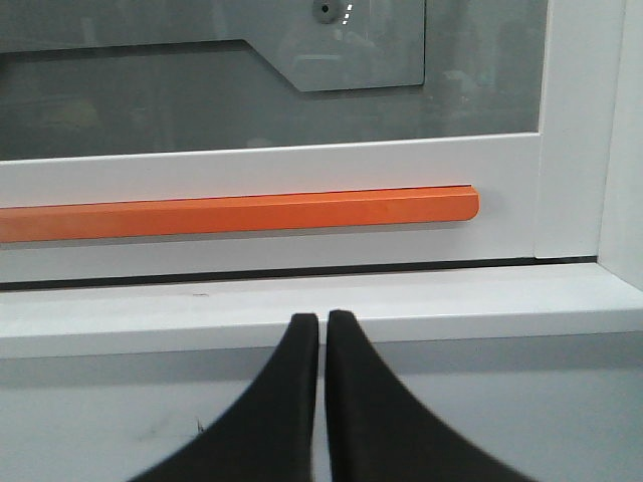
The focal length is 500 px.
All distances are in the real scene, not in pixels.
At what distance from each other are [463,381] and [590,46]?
0.269 m

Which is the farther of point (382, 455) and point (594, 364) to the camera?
point (594, 364)

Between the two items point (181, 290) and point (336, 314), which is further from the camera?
point (181, 290)

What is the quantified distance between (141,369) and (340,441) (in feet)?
1.082

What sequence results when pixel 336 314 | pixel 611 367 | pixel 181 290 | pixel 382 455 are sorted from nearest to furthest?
1. pixel 382 455
2. pixel 336 314
3. pixel 611 367
4. pixel 181 290

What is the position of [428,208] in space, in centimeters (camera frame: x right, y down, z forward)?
(8.1, -1.4, 39.0)

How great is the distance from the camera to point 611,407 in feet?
1.198

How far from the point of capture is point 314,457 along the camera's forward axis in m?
0.322

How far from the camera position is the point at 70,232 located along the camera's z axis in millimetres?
389

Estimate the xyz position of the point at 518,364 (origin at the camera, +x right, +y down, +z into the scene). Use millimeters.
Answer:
(141, 101, 366)

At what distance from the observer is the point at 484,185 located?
1.327 feet

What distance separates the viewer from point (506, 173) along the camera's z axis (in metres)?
0.401

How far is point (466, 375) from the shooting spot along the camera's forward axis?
373mm

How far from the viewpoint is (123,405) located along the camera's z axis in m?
0.379

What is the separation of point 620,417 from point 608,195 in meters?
0.172

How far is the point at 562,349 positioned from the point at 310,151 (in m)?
0.244

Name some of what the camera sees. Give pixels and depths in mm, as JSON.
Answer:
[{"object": "white frame post", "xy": [572, 130], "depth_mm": 392}, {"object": "orange handle bar", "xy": [242, 214], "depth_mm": 388}]

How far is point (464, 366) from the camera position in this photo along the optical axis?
1.219 ft
